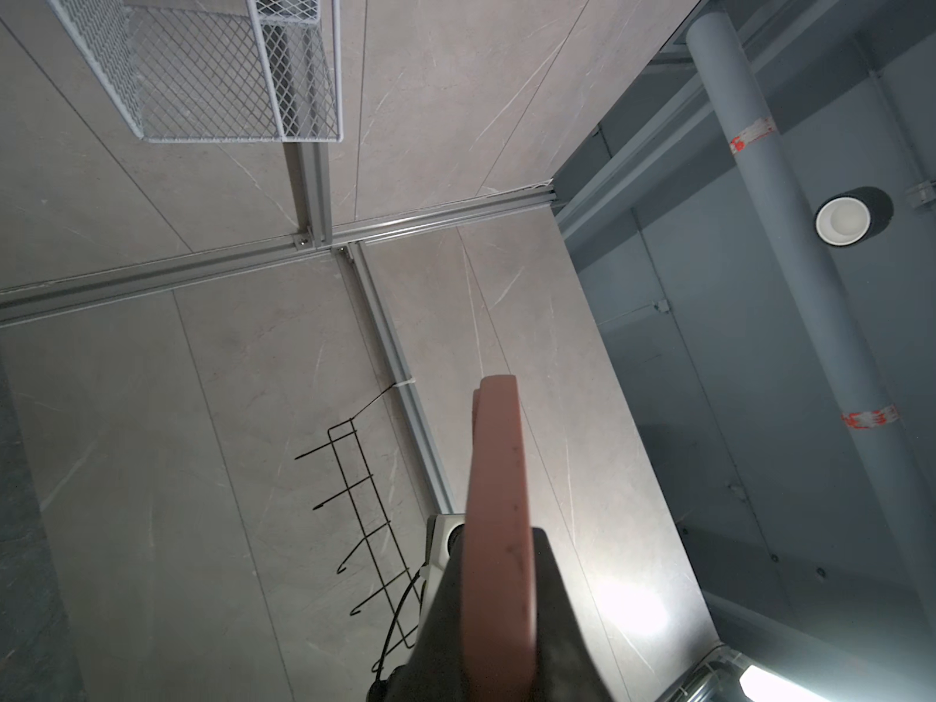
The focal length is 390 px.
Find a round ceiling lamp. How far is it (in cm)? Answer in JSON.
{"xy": [855, 215], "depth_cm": 133.6}
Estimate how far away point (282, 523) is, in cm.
62.6
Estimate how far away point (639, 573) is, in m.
0.832
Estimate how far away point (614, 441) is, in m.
0.881
